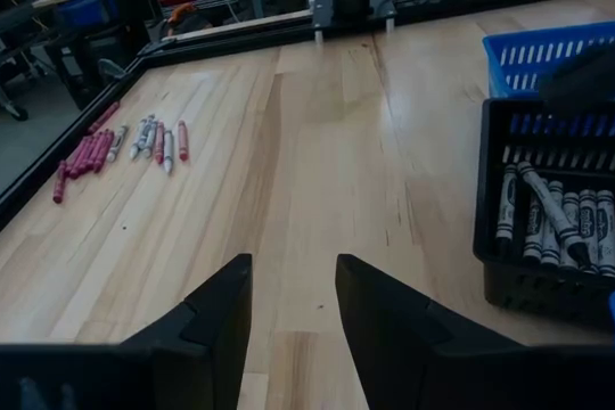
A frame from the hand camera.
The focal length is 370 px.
You're trying to reach the black basket near x=550, y=228. Move left or right?
right
Tell me the along-axis distance from the gripper's tips to the black basket near x=550, y=228. In cm, please. Just the number.
10.8
